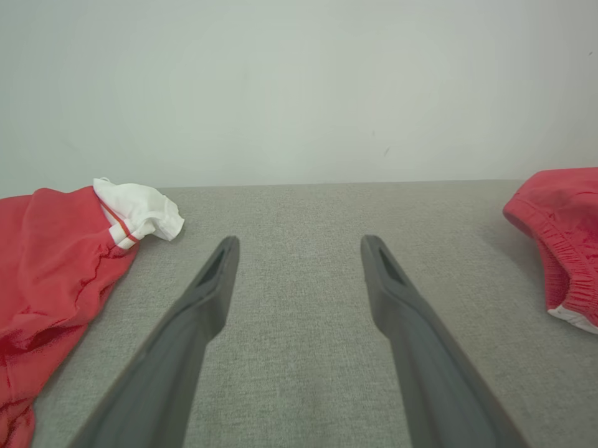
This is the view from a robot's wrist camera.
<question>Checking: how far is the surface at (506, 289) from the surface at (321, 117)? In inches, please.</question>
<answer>Around 16.9 in, point to point.</answer>
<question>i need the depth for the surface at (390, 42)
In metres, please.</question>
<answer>I'd estimate 0.522 m.</answer>
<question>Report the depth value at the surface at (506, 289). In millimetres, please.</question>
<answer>Somewhere near 250 mm.</answer>
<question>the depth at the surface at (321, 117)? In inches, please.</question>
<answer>Around 22.4 in.</answer>
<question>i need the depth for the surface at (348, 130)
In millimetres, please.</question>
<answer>Estimated at 588 mm.</answer>
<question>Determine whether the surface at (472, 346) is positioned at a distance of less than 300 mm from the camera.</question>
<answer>yes</answer>
